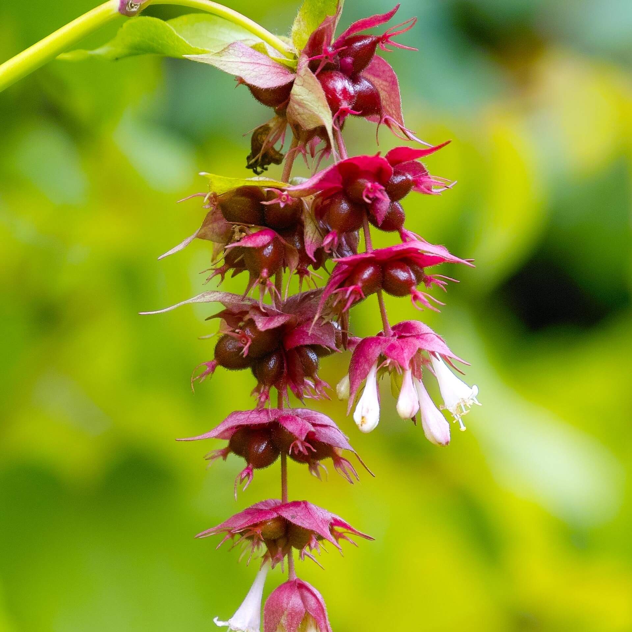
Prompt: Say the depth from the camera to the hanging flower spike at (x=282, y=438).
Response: Roughly 0.261 meters from the viewpoint.

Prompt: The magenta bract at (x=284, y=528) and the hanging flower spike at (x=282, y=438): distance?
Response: That's roughly 0.022 meters.

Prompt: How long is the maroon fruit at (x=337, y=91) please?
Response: Around 0.011 meters long.

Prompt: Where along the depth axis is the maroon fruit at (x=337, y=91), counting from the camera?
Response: Looks like 0.263 meters.

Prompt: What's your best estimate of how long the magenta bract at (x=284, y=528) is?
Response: 0.041 meters or so.

